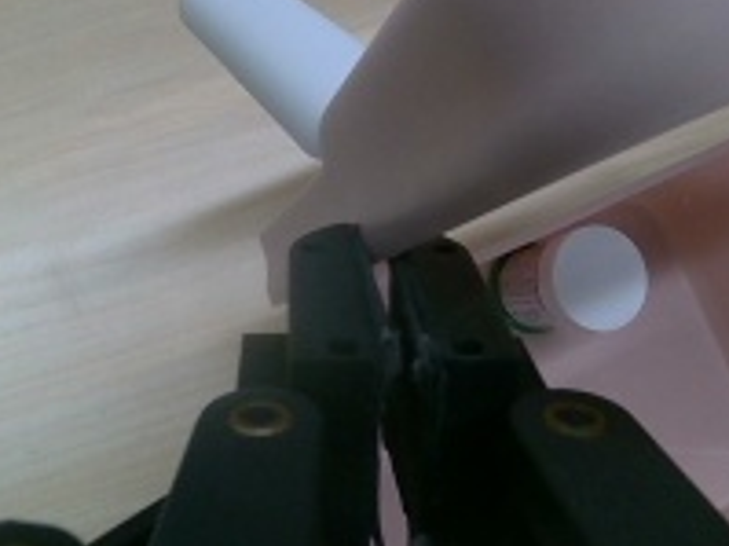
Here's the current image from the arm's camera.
1. What's the distance to the small white-capped bottle at (584, 280) from the camera position? Roughly is fine.
Approximately 12 inches.
2. Identify the one closer to the camera: pixel (404, 269) or pixel (9, 342).
Pixel (404, 269), I think.
3. Tell me the distance from the viewpoint to pixel (258, 254). Roughly is fine.
It's roughly 13 inches from the lens.
4. Is pixel (313, 273) nearer than 8 inches to the camera or not? Answer yes or no.
yes
5. Depth estimate for pixel (152, 100), please. Roughly is fine.
About 13 inches.
6. Let me know the depth of pixel (243, 247). Roughly is fine.
The camera is 13 inches from pixel (243, 247).
